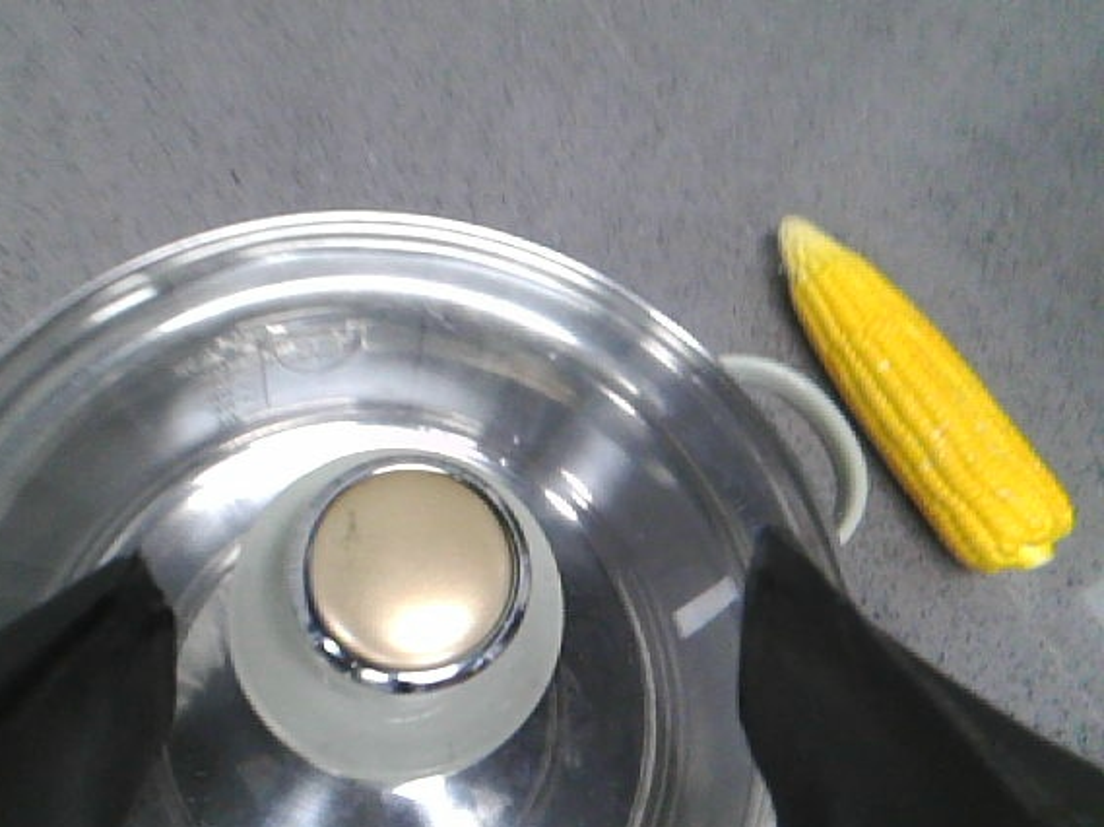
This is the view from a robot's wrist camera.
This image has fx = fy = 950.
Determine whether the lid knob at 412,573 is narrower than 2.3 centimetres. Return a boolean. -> False
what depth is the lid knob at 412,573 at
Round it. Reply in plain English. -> The lid knob at 412,573 sits about 17 centimetres away.
